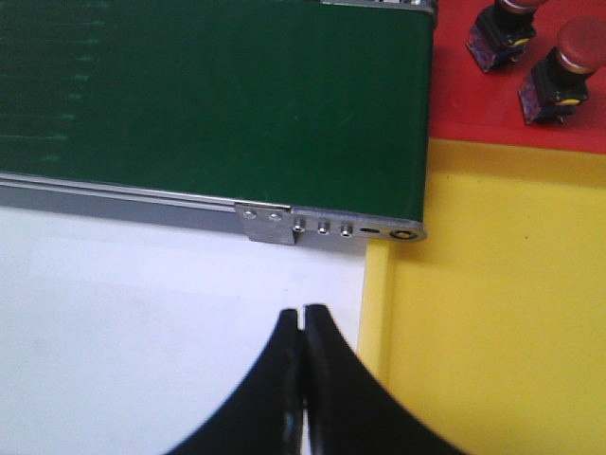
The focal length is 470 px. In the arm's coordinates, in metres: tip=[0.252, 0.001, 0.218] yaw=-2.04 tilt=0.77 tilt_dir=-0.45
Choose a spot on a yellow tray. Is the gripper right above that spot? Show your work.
Yellow tray: at (483, 331)
Going straight down, the gripper lands at: (317, 390)
Offset right in the picture: about 0.109 m
Offset up in the picture: about 0.035 m
Picture right, in the arm's axes = (cos(yaw), sin(yaw)) = (cos(-2.04), sin(-2.04)) = (-0.452, -0.892)
Picture up, in the arm's axes = (-sin(yaw), cos(yaw)) = (0.892, -0.452)
Move = offset right * picture right + offset up * picture up = 0.109 * (-0.452, -0.892) + 0.035 * (0.892, -0.452) = (-0.018, -0.113) m
Goal = tip + move = (0.252, 0.001) + (-0.018, -0.113) = (0.234, -0.112) m
Distance to move = sqrt((-0.018)^2 + (-0.113)^2) = 0.114 m
Lined up (within 0.02 m)? 0.114 >= 0.02, so no
